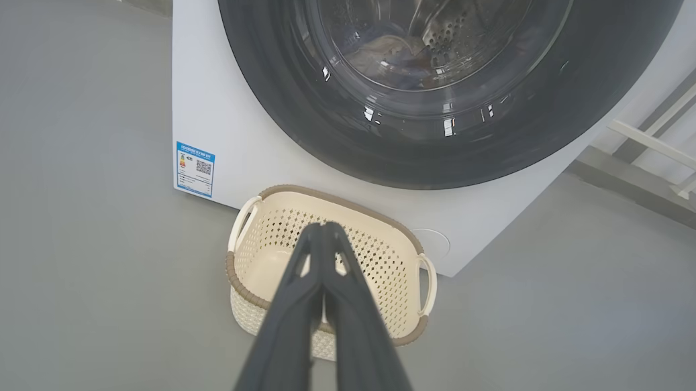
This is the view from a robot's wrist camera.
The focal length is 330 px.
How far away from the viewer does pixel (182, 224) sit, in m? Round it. 0.57 metres
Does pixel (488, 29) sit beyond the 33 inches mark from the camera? No
